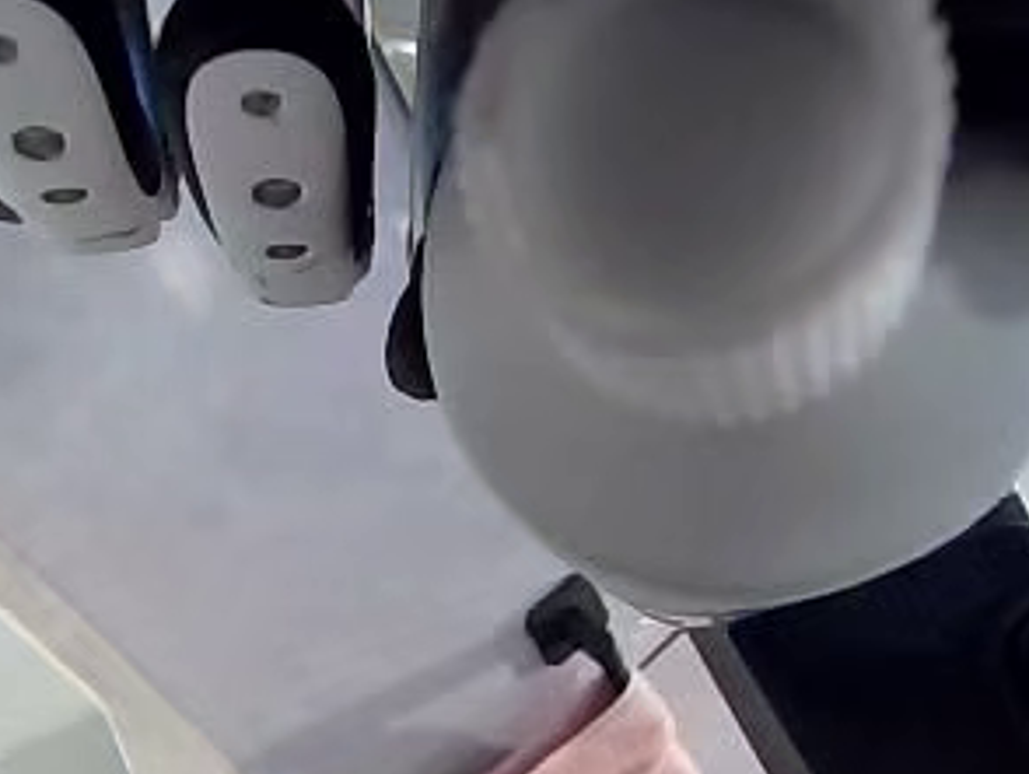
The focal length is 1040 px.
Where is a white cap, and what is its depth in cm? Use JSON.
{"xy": [708, 99], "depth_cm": 5.8}
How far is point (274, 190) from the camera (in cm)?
11.2
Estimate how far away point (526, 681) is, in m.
0.738
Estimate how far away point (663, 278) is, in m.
0.063
